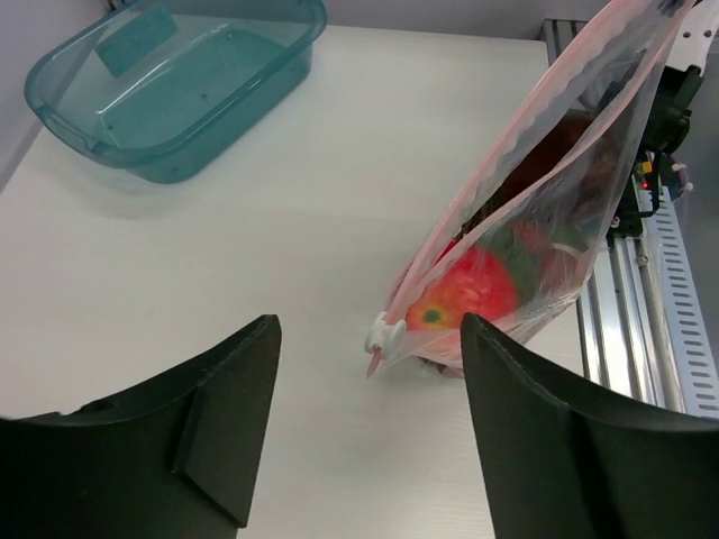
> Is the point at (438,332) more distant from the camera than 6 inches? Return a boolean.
true
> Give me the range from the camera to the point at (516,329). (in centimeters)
29.7 centimeters
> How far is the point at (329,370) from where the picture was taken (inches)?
17.4 inches
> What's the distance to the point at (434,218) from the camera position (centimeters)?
52.8 centimeters
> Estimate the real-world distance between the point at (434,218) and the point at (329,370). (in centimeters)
21.9 centimeters
